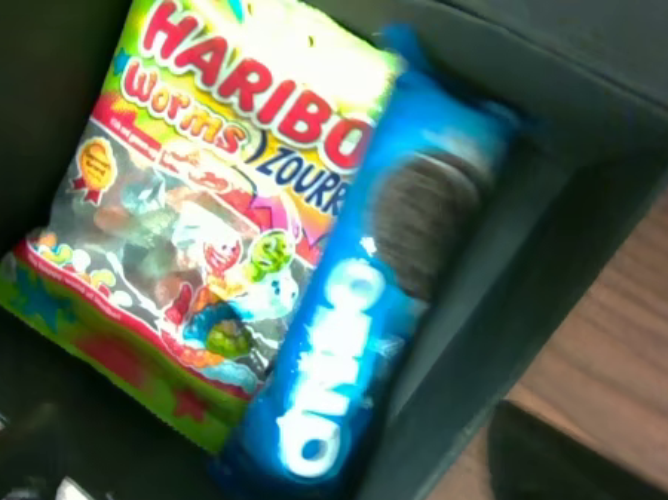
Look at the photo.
Q1. What is the remaining forward travel for the fingers to reach the Haribo bag at (158, 279) (cm)? Digits only.
A1. 10.8

Q2. From the wrist camera, does the Haribo bag at (158, 279) show up left or right of the gripper?
A2. left

